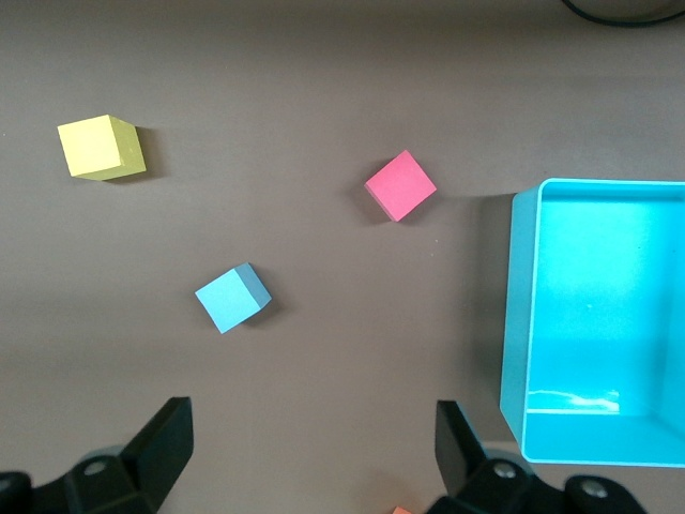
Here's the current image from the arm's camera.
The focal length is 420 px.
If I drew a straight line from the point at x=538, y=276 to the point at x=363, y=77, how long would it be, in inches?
13.6 in.

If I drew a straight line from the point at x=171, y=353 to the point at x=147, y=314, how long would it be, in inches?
2.5 in.

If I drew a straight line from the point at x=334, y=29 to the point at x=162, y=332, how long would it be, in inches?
18.1 in.

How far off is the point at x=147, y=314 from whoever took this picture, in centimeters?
56.3 cm.

